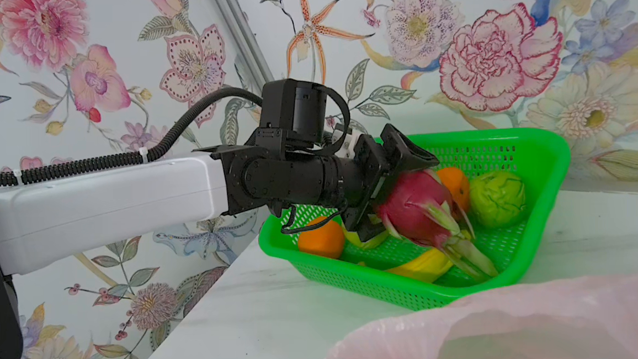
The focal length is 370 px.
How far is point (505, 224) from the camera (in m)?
0.47
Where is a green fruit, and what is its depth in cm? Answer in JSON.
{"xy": [496, 196], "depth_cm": 46.0}
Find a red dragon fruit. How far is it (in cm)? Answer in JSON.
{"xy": [413, 204], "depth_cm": 41.4}
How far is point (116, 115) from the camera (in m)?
0.64
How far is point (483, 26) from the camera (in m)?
0.49
